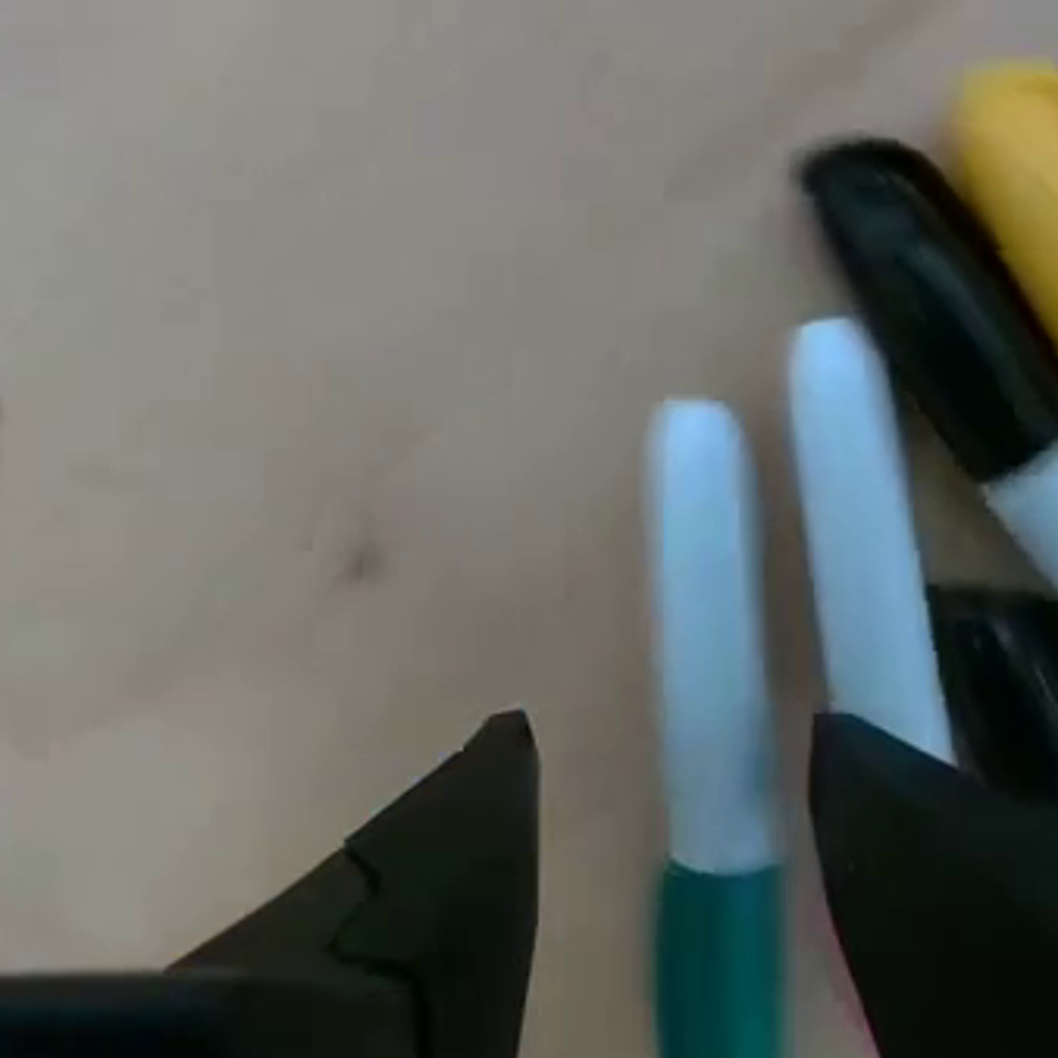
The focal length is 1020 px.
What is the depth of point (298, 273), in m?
0.113
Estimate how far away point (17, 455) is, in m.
0.121
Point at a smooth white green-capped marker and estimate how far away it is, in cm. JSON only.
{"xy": [721, 984], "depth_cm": 11.4}
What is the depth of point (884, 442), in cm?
10.2
